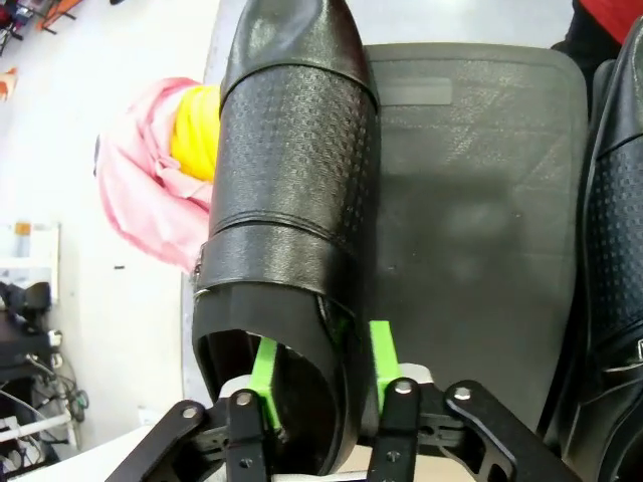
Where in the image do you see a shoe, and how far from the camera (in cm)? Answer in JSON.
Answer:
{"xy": [291, 231], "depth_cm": 13.2}

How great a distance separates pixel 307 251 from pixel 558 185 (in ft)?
0.439

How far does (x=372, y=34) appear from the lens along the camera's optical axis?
118.3 centimetres

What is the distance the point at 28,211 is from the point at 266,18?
2.809 meters

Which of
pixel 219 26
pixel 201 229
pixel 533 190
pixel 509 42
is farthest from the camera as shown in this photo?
pixel 219 26

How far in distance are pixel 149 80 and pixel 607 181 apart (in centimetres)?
200.5

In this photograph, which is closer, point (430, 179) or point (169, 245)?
point (430, 179)

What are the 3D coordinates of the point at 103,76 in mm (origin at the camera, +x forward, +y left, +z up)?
(1763, 1346, 1037)

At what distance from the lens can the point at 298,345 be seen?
0.116 meters

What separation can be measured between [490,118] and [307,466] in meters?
0.189

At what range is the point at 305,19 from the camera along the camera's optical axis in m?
0.150

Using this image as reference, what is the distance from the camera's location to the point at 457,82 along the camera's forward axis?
0.544ft

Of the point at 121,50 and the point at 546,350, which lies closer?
the point at 546,350

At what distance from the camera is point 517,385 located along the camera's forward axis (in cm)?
19.1

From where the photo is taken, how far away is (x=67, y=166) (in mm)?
1835

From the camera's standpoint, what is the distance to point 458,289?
19.2 cm

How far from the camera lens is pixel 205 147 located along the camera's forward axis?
553 mm

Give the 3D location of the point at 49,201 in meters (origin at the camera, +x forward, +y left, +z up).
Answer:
(1.899, 1.805, 0.300)
